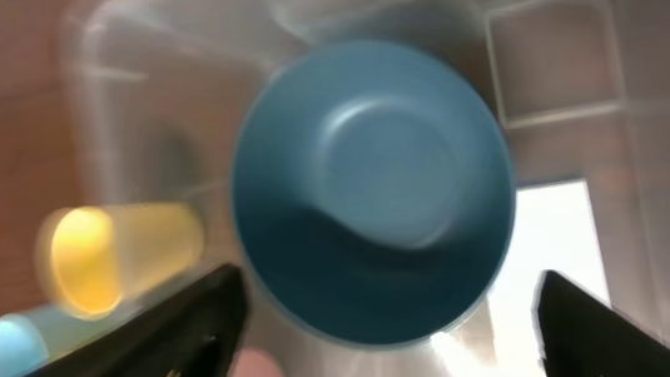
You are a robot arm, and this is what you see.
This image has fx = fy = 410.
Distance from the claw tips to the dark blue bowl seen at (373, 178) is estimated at 18.1 centimetres.
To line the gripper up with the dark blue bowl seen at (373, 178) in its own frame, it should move 0.9 centimetres to the left and 5.9 centimetres down.
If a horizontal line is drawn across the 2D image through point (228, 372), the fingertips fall above it.
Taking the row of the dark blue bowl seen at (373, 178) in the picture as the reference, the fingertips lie below it.
